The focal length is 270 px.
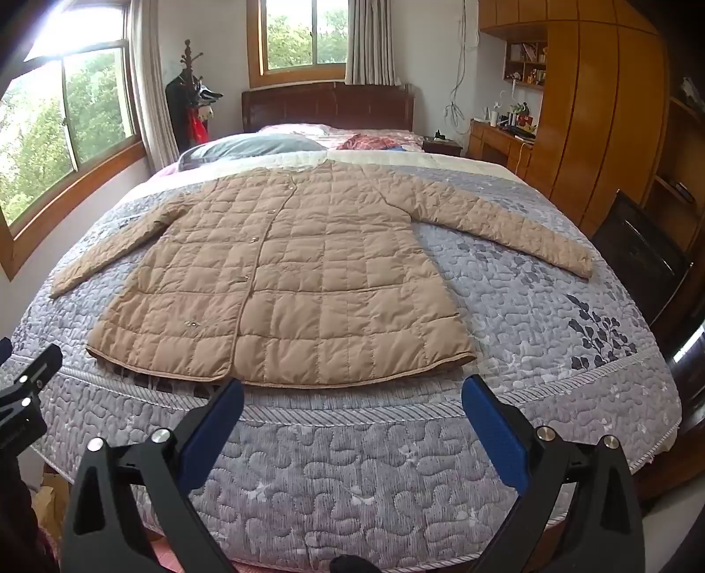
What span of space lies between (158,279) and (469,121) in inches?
130.78

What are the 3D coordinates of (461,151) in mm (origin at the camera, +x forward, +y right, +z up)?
(2583, 1265, 1691)

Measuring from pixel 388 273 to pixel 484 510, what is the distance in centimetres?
28.1

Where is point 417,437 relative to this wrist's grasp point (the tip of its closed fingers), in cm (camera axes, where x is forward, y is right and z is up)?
(8.3, 5.7, -8.6)

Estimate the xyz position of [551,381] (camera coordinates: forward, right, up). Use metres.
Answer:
(0.239, 0.232, -0.095)

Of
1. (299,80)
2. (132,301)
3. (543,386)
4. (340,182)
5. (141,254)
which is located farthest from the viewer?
(299,80)

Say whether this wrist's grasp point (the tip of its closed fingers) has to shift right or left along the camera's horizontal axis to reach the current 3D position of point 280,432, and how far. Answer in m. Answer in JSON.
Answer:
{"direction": "left", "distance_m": 0.064}

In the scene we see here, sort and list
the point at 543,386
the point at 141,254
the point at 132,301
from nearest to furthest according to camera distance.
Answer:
the point at 543,386 < the point at 132,301 < the point at 141,254

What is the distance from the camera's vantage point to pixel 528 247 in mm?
394

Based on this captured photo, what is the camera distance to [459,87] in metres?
2.130

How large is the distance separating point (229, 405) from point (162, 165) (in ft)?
7.497

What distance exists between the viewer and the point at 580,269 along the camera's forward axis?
35.8 centimetres

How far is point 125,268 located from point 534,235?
0.779 m

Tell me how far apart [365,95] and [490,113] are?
1447 mm

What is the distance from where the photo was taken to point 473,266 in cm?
36.8

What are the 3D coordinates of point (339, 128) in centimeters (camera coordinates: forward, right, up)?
(239.7, -13.2, 176.7)

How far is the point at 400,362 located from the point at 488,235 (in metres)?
0.302

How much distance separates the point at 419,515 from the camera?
6.33 inches

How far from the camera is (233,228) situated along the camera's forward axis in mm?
413

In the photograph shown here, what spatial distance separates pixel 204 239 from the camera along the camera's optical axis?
389mm

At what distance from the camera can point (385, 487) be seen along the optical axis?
0.593 feet

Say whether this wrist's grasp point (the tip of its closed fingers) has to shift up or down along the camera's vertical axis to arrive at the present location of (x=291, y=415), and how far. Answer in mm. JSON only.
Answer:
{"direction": "down", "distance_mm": 70}

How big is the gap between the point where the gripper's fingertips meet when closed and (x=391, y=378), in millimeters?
123

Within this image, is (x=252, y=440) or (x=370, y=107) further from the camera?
(x=370, y=107)

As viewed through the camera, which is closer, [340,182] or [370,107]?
[340,182]

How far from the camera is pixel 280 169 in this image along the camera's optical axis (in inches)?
24.04
